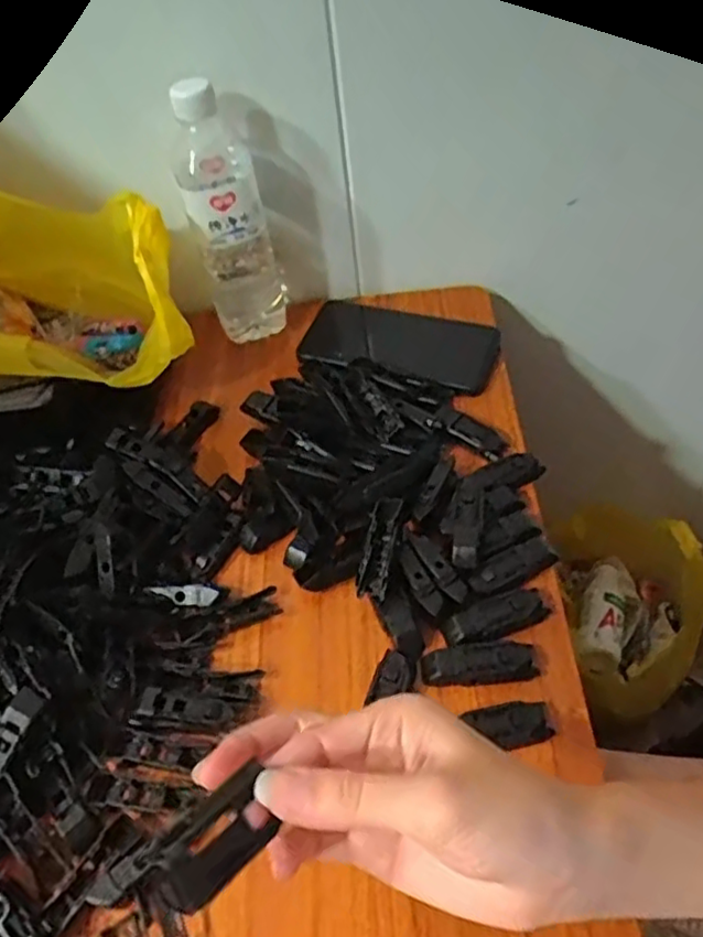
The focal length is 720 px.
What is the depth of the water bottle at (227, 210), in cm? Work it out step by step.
Edges: (185, 78), (265, 337)
Actual span ~ 22.5 cm
Apparent span = sqrt((265 - 185)**2 + (337 - 78)**2) = 271 px
Distance from the camera = focal length * actual span / apparent span = 720 * 22.5 / 271 = 59.8 cm
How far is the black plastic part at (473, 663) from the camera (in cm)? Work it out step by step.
Edges: (420, 669), (537, 659)
Actual span ~ 6.9 cm
Apparent span = sqrt((537 - 420)**2 + (669 - 659)**2) = 117 px
Distance from the camera = focal length * actual span / apparent span = 720 * 6.9 / 117 = 42.5 cm
